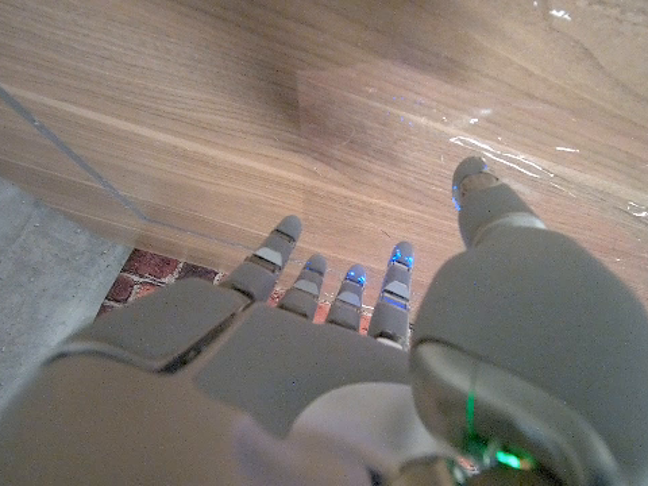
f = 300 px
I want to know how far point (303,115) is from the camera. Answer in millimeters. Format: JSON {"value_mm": 217}
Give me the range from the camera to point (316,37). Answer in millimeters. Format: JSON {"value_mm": 163}
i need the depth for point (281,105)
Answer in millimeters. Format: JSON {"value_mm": 216}
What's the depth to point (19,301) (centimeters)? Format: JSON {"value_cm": 65.1}
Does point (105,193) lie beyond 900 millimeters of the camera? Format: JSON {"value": false}
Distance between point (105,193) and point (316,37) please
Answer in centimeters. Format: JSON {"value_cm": 45.1}
